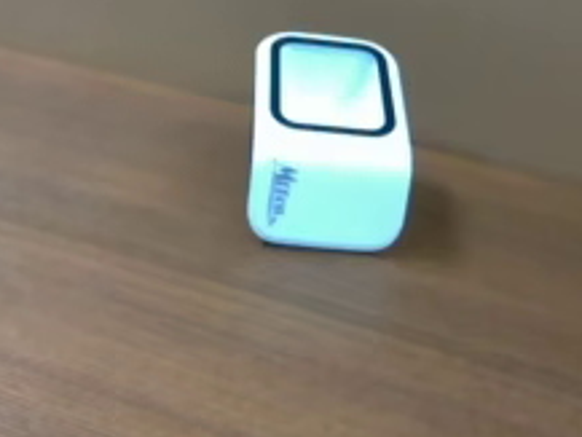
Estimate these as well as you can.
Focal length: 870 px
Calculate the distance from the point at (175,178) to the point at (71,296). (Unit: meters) About 0.140m.
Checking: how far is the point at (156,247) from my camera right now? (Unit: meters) About 0.475m.
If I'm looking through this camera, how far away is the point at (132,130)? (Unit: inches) About 23.5in.
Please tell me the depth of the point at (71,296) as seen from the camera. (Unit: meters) About 0.429m.
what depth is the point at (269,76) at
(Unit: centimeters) About 51.0cm.
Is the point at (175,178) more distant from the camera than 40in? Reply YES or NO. NO.
